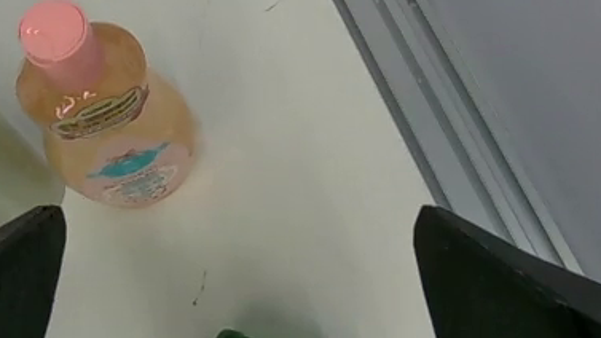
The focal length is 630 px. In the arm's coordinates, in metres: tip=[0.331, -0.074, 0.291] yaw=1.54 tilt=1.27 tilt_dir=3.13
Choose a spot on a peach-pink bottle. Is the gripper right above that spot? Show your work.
Peach-pink bottle: at (107, 131)
Spot straight below the gripper: (260, 335)
Offset right in the image ≈ -0.070 m
Offset up in the image ≈ 0.082 m
Image right, in the arm's axes = (cos(yaw), sin(yaw)) = (cos(1.54), sin(1.54)) = (0.031, 1.000)
Image up, in the arm's axes = (-sin(yaw), cos(yaw)) = (-1.000, 0.031)
Move = offset right × image right + offset up × image up = -0.070 × (0.031, 1.000) + 0.082 × (-1.000, 0.031) = (-0.084, -0.067) m
Target = tip + move = (0.331, -0.074) + (-0.084, -0.067) = (0.247, -0.141) m
Distance to move = √((-0.084)² + (-0.067)²) = 0.107 m
Lined up (within 0.02 m)? 0.107 ≥ 0.02, so no
